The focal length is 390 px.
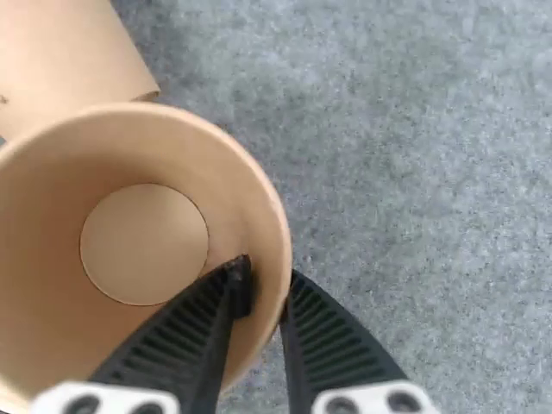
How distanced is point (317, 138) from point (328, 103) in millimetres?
18

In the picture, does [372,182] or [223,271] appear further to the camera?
[372,182]

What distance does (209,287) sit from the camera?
112 mm

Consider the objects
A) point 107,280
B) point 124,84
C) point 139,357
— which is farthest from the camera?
point 107,280

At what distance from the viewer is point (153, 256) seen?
16.5 cm

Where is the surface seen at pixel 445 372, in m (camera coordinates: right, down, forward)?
(0.086, 0.088, 0.209)

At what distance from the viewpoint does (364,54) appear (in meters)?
0.20

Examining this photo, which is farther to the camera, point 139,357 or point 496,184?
point 496,184

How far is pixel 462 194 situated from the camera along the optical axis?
21.2cm

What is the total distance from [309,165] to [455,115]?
0.09 m

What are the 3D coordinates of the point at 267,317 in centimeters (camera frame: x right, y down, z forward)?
(-0.5, 3.2, 11.1)

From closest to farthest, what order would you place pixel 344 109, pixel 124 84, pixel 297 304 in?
pixel 297 304 → pixel 124 84 → pixel 344 109

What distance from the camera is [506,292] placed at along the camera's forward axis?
0.711 feet

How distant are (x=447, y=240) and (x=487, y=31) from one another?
12.0 cm

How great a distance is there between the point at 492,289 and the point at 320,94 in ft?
0.46

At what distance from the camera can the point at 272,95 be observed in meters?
0.19

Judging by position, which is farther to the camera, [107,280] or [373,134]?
[373,134]

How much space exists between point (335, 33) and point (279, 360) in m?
0.17

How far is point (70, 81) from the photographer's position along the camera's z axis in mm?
123

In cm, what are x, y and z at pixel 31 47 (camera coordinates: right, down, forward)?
(-7.7, -4.9, 11.9)

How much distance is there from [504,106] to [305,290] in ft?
0.59

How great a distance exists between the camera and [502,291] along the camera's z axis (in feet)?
0.71

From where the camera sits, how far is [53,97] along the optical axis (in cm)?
12.2
